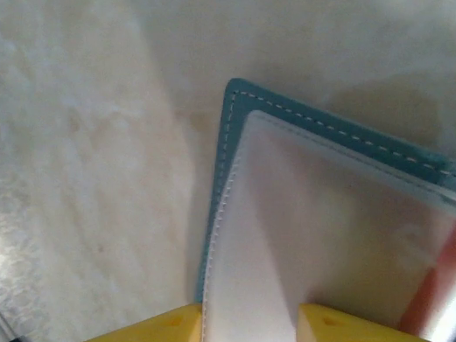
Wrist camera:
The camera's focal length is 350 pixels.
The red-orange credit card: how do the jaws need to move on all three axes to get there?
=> The red-orange credit card is 39 mm right, 27 mm up and 13 mm back.
